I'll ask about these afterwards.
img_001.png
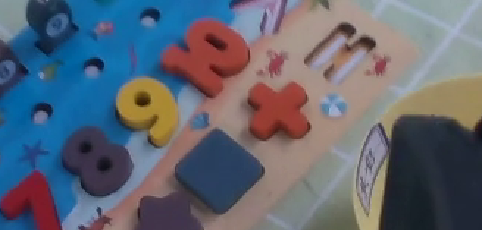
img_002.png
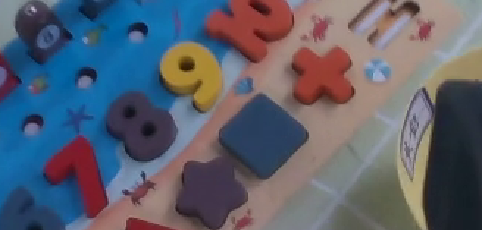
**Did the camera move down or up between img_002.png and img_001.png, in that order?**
up

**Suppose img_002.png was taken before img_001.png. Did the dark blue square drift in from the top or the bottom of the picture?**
the top

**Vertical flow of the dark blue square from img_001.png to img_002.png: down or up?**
up

